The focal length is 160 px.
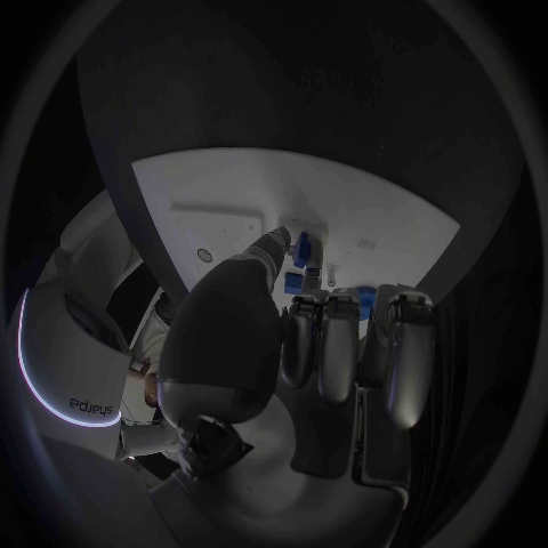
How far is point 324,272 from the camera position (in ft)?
0.607

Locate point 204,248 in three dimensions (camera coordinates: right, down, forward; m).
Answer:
(-0.090, -0.027, 0.182)

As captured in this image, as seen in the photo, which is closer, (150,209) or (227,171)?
(227,171)

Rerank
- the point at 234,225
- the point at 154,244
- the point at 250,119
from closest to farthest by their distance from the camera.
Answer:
the point at 250,119
the point at 234,225
the point at 154,244

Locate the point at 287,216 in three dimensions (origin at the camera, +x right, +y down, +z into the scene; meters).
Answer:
(0.011, -0.046, 0.147)

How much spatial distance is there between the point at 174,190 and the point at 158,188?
0.026 meters

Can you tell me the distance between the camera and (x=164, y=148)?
0.384 ft

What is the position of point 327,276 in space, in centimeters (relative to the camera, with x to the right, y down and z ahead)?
(6.5, 0.2, 18.9)

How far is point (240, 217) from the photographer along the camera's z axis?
14.5cm

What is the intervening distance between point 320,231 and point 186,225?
0.151m

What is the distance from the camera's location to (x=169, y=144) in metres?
0.114

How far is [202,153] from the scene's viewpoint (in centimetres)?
11.5

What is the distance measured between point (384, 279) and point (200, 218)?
23.4 centimetres

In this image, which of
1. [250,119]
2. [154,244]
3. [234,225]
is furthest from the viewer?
[154,244]

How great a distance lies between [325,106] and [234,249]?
14.6 centimetres

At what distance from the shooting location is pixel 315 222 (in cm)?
14.6

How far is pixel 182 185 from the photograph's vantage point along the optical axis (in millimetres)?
138

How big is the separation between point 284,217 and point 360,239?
8.2cm

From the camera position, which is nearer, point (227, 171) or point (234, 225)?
point (227, 171)

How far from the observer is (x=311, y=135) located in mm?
101

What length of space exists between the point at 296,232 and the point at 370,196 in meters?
0.076

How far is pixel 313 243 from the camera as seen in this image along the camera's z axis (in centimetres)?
14.7

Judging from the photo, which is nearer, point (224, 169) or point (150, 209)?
point (224, 169)
